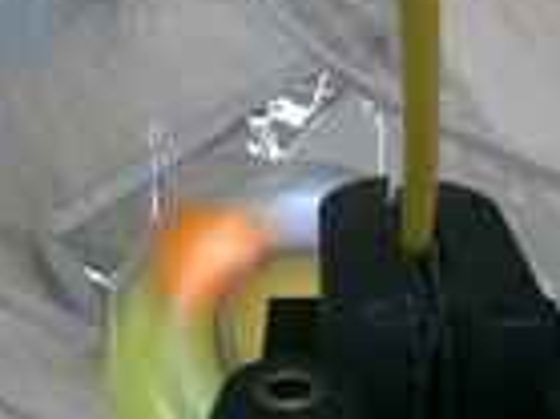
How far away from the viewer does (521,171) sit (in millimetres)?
217

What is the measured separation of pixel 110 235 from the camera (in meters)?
0.385

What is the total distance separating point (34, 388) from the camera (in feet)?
1.218

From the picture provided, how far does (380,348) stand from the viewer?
8.1cm

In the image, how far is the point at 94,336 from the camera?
362 millimetres

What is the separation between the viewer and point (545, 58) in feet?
1.410

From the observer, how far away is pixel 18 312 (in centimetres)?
37.6

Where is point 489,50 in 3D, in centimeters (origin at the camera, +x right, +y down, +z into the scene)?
(10.4, -7.9, 42.7)

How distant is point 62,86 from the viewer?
15.76 inches

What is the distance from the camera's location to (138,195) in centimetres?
39.1

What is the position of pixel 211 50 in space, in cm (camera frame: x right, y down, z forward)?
(-3.1, -7.5, 41.1)

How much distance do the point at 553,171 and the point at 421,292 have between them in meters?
0.133

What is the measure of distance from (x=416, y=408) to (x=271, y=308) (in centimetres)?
2.1

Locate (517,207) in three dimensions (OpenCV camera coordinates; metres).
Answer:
(0.113, -0.001, 0.410)
